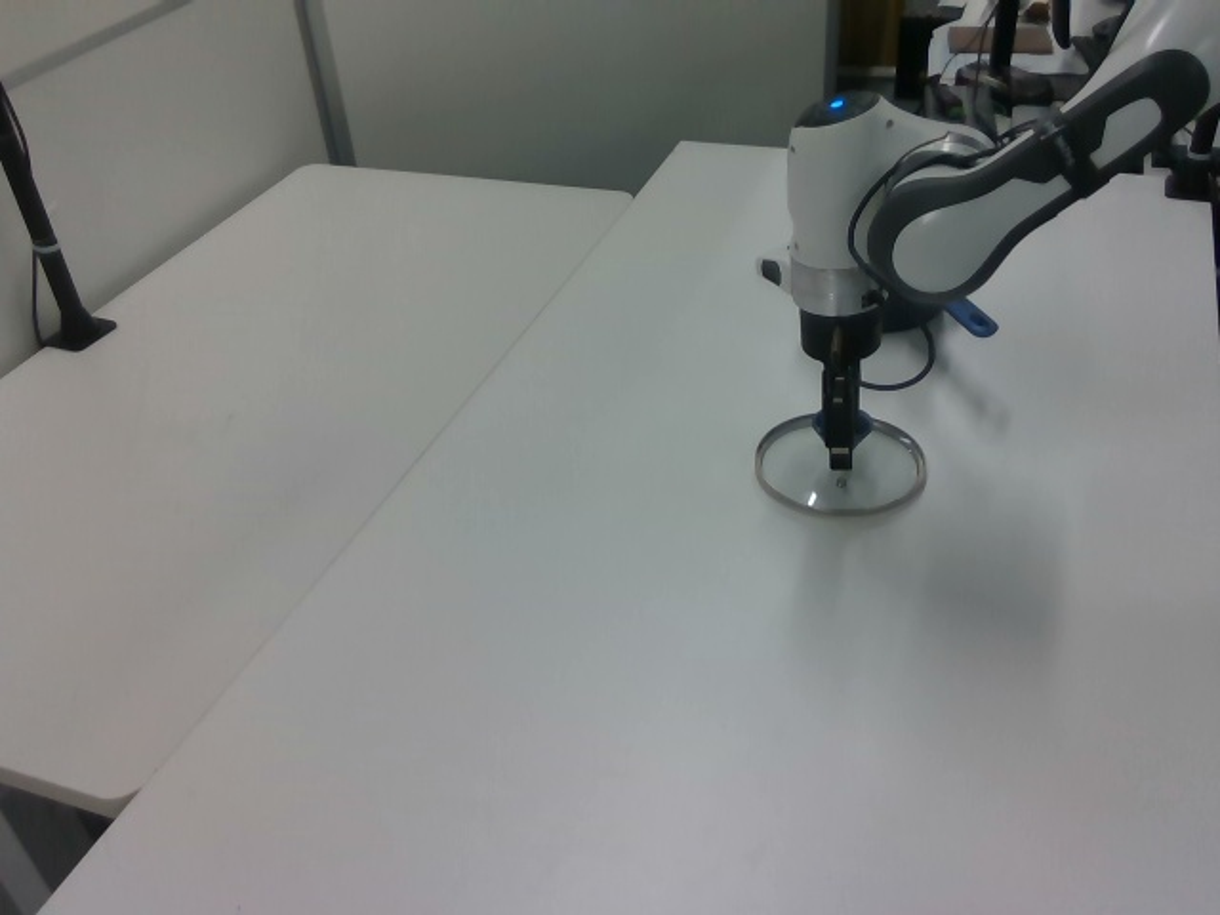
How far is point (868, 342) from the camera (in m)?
1.056
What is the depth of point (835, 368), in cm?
106.9
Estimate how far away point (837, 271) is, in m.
1.002
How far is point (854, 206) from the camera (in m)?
0.966
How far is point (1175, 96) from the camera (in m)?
0.801
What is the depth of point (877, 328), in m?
1.061
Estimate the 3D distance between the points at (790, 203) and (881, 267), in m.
0.123
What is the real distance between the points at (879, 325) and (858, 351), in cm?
3.2
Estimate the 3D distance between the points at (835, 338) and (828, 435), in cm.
9.2
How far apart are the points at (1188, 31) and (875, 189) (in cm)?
25.3
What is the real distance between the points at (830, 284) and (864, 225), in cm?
5.9
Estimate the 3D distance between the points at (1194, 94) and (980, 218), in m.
0.159
